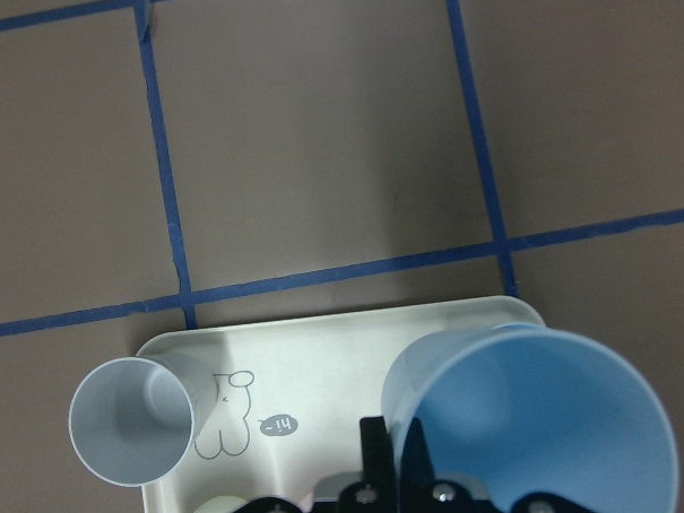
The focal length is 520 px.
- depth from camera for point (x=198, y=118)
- 372 mm
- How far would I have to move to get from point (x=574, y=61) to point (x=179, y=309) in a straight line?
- 332 mm
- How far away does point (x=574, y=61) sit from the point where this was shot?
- 371 mm
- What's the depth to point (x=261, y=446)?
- 366 mm
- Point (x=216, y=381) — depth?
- 366 mm
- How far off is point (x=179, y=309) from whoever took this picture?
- 371 mm
